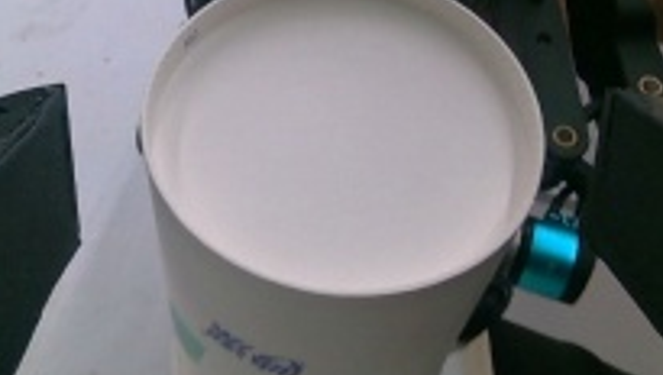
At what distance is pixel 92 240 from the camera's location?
0.259m

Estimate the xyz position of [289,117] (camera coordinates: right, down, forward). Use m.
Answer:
(-0.006, -0.010, 0.102)

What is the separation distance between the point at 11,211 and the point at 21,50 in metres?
0.285

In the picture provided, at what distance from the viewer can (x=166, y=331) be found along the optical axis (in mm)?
239

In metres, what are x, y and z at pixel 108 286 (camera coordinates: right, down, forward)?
(-0.079, 0.035, 0.246)

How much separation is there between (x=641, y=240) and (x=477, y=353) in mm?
176

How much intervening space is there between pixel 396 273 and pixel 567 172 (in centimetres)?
7.3

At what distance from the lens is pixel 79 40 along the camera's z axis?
344 millimetres

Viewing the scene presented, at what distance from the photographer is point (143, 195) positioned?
280mm

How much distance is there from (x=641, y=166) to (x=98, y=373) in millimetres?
184

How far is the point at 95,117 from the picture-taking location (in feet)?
1.005

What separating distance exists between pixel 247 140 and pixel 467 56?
37 mm

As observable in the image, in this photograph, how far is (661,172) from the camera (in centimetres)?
9.0

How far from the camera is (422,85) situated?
0.352 feet

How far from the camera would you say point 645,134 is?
0.304 feet

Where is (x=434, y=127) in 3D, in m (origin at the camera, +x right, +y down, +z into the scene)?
(0.015, -0.009, 0.102)

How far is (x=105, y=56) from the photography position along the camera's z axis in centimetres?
34.0
